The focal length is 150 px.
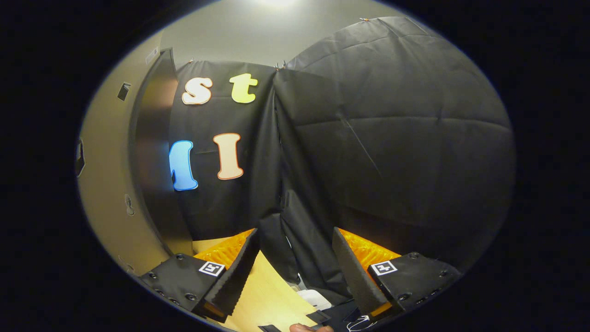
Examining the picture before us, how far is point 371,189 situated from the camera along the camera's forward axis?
0.453 m

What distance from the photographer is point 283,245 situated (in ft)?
3.104

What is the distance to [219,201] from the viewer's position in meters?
0.812

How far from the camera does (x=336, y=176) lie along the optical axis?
1.946 feet

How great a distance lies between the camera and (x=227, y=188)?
2.781ft

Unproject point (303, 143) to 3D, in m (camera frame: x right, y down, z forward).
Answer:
(0.037, -0.150, 0.739)

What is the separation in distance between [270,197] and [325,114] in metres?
0.697

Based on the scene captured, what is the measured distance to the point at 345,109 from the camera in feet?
1.602

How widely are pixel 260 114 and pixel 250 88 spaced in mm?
239

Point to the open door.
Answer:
(154, 161)

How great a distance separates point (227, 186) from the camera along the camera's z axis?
84.4 cm

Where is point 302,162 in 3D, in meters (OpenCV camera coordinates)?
(0.032, -0.043, 0.791)

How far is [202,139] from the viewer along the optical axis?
0.697 m

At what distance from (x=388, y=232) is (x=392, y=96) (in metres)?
0.527

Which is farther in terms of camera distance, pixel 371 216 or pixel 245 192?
pixel 245 192

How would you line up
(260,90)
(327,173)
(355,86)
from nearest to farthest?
(355,86) < (327,173) < (260,90)

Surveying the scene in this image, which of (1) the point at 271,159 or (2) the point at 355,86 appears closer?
(2) the point at 355,86

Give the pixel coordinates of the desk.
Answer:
(267,295)

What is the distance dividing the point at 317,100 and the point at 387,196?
1.755ft
